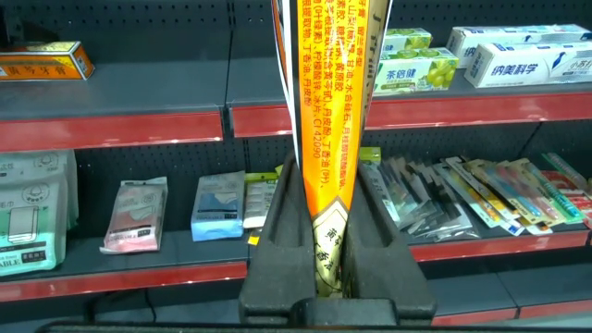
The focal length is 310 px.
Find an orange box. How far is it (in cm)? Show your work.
Position in the image: (54, 60)
Opposite edges: (46, 44), (47, 80)
Size in pixels = √((47 - 46)² + (80 - 44)²) = 36 px
Actual size ≈ 5.1 cm
Distance = focal length · actual size / size in pixels = 310 · 5.1 / 36 = 43.9 cm
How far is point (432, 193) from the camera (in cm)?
79.1
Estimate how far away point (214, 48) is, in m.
0.549
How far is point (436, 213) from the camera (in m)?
0.742
